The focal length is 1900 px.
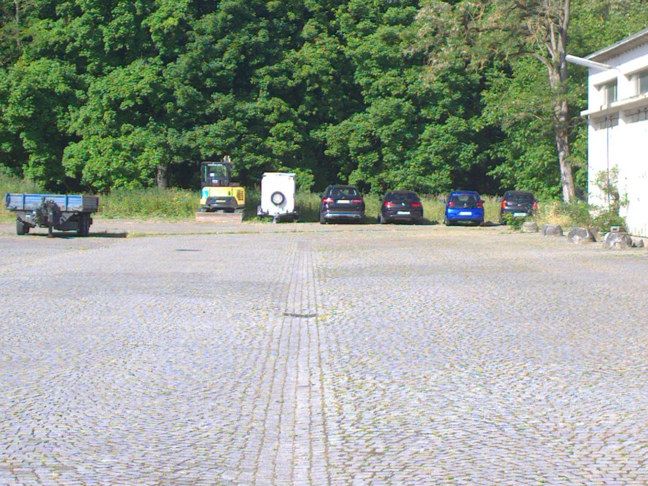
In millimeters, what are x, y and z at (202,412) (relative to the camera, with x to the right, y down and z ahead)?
(-833, 1155, 13037)

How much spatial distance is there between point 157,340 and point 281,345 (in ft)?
4.17

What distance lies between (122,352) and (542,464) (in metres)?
7.78

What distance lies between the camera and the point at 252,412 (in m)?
13.1

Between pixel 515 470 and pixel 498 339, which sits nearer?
pixel 515 470

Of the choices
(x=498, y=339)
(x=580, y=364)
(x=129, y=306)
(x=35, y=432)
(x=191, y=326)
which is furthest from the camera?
(x=129, y=306)

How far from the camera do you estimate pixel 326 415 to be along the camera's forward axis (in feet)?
43.0

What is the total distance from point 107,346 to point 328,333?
3446 millimetres

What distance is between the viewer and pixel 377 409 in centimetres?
1319

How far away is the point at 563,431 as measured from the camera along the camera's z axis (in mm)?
11755

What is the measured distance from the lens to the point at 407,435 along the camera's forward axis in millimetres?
11708

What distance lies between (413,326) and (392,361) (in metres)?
4.12

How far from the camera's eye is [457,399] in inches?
536

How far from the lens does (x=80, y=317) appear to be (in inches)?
887

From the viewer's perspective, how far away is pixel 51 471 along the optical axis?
1007cm

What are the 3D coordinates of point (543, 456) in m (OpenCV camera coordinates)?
(1.23, 1.19, 10.68)

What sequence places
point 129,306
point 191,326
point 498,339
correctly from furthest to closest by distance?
point 129,306 → point 191,326 → point 498,339

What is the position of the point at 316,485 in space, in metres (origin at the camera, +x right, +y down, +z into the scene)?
(-0.04, 1.27, 10.10)

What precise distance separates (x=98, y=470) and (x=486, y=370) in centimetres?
621

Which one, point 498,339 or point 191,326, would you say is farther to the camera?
point 191,326

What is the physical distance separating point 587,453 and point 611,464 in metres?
0.54

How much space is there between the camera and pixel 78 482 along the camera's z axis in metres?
9.79
